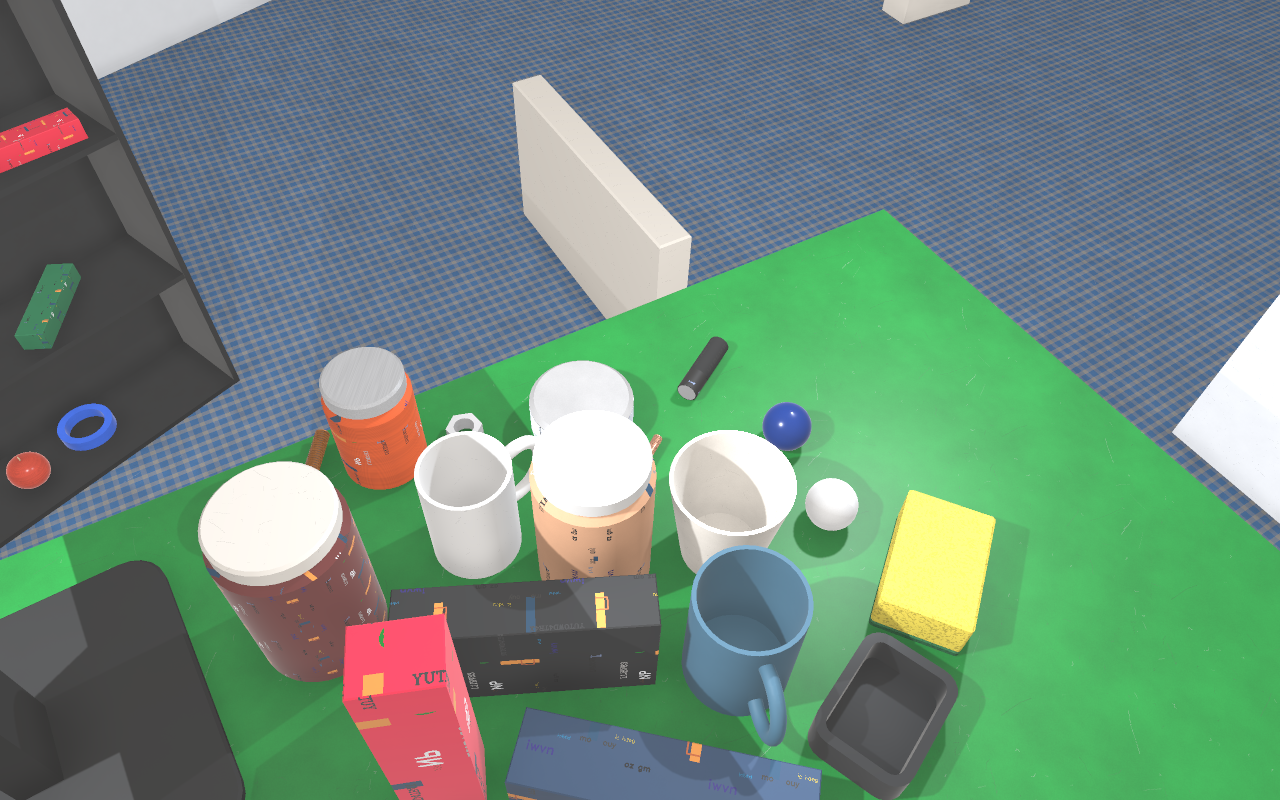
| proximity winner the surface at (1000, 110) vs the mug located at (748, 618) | mug located at (748, 618) |
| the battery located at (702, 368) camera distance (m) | 0.79 |
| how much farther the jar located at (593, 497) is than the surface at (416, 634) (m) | 0.11 |
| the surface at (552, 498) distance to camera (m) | 0.56 |
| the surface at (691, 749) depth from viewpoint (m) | 0.56 |
